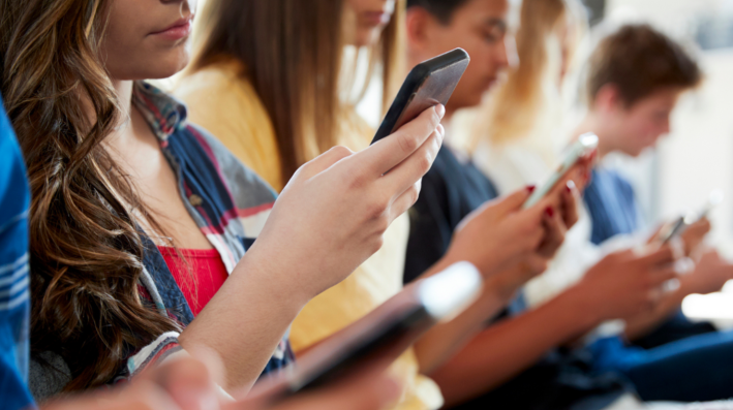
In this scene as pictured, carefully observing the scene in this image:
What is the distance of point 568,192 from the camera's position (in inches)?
40.0

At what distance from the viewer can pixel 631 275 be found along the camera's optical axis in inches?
53.7

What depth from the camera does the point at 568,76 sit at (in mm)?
2195

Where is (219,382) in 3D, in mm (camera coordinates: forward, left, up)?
(485, 109, -132)

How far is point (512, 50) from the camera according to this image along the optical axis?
1.47m

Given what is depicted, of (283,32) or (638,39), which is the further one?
(638,39)

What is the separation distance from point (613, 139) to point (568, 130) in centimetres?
19

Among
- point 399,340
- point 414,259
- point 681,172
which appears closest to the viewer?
point 399,340

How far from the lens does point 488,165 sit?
177 centimetres

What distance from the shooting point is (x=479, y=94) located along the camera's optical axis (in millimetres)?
1419

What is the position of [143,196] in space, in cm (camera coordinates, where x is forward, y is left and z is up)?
(65, 22, 1)

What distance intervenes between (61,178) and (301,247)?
211 mm

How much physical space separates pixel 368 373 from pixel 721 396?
56.6 inches

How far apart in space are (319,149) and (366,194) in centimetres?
46

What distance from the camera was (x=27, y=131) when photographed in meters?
0.54

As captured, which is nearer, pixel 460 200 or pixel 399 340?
pixel 399 340

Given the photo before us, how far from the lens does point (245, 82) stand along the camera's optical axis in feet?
3.11

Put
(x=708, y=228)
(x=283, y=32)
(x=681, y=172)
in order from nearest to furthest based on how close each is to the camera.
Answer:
1. (x=283, y=32)
2. (x=708, y=228)
3. (x=681, y=172)

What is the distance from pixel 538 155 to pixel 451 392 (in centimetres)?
84

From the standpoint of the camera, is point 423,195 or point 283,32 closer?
point 283,32

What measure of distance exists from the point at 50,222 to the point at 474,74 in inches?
40.2

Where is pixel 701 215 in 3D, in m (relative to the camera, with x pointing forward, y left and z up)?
(1.67, -0.85, -0.03)

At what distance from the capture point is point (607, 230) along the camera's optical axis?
6.61ft
